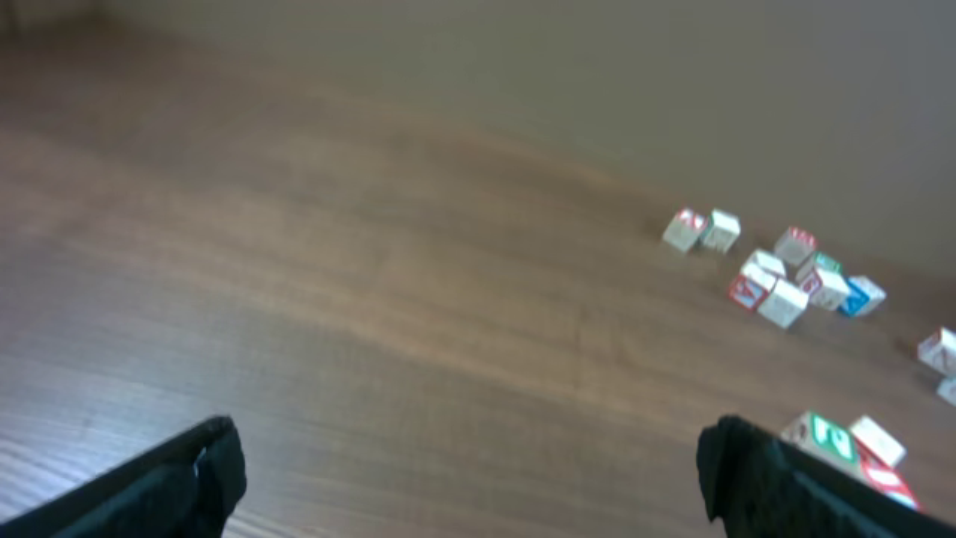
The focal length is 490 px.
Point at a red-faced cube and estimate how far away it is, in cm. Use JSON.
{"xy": [752, 286], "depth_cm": 45.5}
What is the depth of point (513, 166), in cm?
55.2
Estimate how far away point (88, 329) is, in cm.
26.7
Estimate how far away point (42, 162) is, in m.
0.360
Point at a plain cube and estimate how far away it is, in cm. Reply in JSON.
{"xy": [781, 307], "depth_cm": 44.9}
